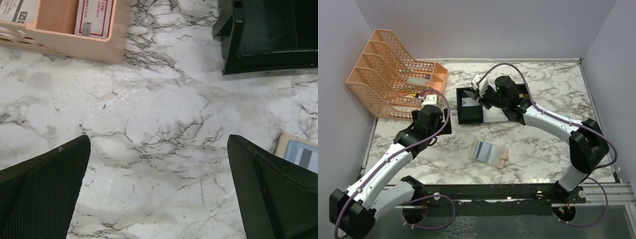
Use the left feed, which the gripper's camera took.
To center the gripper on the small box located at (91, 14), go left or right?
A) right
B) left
B) left
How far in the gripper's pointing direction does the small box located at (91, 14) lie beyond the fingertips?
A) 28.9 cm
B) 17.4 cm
B) 17.4 cm
